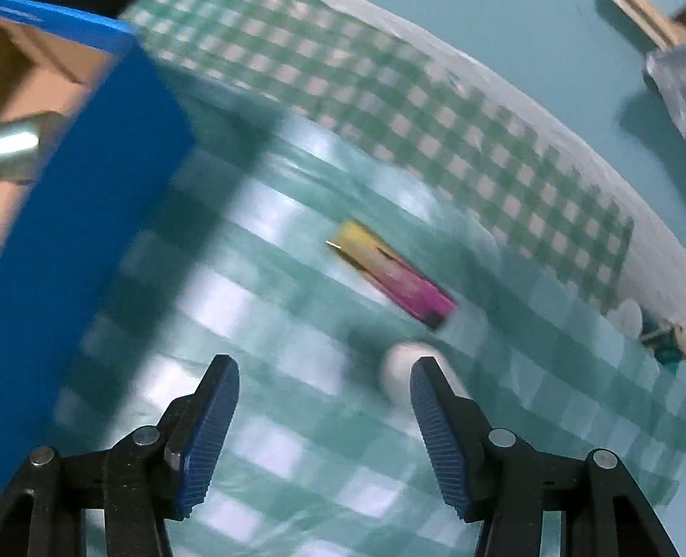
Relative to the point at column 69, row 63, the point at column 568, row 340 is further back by 2.6 inches.
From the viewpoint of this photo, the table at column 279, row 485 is 7.7 inches away.
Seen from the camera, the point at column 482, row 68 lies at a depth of 21.6 inches.
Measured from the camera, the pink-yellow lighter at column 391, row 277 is 8.0 inches away.
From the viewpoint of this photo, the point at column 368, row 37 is 22.2 inches away.
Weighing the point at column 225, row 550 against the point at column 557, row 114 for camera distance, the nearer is the point at column 225, row 550.
